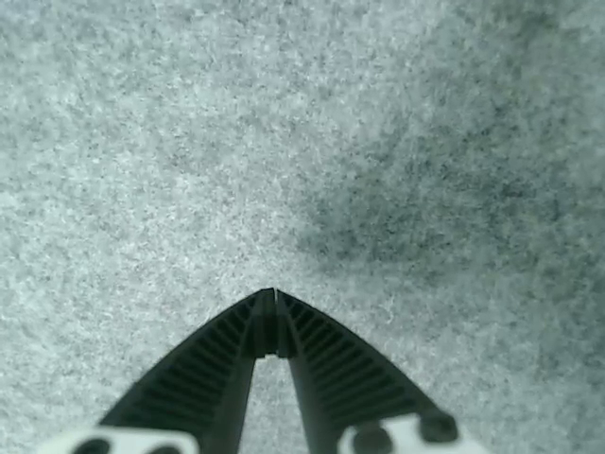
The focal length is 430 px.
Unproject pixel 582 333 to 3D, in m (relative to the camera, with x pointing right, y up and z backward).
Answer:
(0.101, -0.037, -0.152)

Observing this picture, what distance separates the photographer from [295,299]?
124mm

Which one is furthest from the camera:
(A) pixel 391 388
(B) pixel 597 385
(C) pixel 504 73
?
(B) pixel 597 385

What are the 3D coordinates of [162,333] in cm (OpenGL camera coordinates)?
(-5.3, -4.0, -16.4)

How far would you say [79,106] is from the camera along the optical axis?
0.485 ft

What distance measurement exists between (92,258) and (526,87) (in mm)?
161

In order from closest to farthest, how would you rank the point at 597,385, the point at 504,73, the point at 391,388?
1. the point at 391,388
2. the point at 504,73
3. the point at 597,385

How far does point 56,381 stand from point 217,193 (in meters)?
0.103

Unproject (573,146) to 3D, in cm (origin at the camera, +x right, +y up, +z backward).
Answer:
(8.9, 2.7, -13.9)

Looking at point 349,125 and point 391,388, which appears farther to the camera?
point 349,125

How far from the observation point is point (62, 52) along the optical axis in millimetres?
144

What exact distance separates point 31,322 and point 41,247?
31 millimetres

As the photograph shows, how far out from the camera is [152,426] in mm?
79

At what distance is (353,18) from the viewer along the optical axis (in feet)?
0.444

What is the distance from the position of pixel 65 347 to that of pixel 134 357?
0.028m

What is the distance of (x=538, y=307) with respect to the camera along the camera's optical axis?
0.151 meters

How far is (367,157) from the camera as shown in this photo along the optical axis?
0.144 m

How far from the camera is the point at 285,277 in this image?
155 mm

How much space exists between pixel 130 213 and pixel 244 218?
1.63 inches

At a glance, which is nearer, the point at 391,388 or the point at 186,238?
the point at 391,388

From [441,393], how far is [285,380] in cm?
5.9

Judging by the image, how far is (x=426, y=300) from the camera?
0.153 meters
